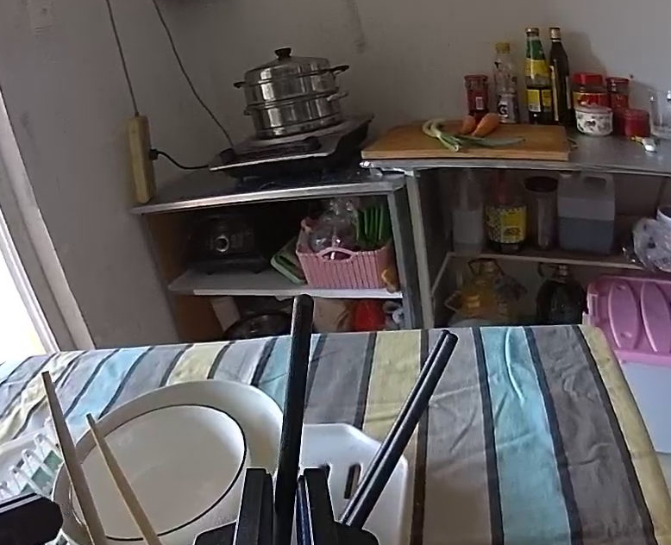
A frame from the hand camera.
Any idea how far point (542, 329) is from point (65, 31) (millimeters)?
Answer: Estimated: 1259 mm.
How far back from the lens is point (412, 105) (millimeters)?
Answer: Its depth is about 1466 mm.
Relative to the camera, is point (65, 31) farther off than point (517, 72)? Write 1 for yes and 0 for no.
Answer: 0
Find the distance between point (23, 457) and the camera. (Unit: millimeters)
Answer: That's 417 mm.
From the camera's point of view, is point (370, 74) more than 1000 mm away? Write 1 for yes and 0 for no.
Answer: 1
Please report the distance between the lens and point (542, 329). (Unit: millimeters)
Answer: Somewhere near 493 mm.
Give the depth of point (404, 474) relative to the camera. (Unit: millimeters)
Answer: Looks like 335 mm.
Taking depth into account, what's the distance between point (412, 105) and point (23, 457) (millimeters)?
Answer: ~1338 mm
